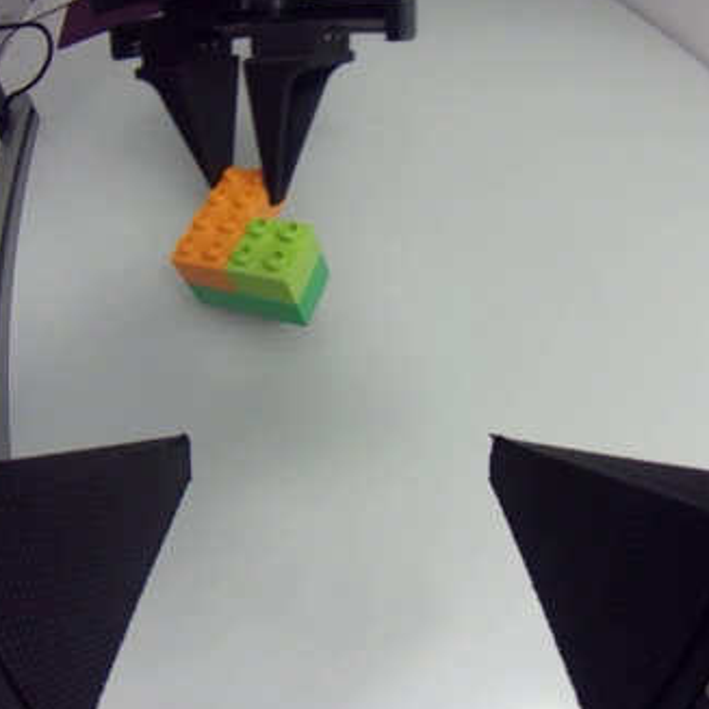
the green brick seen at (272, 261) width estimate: 3.8 centimeters
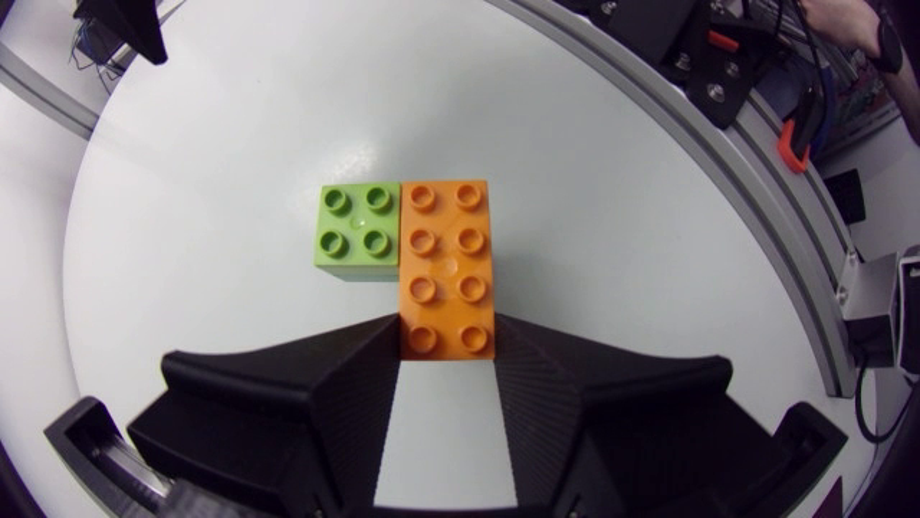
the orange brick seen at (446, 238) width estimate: 3.1 centimeters
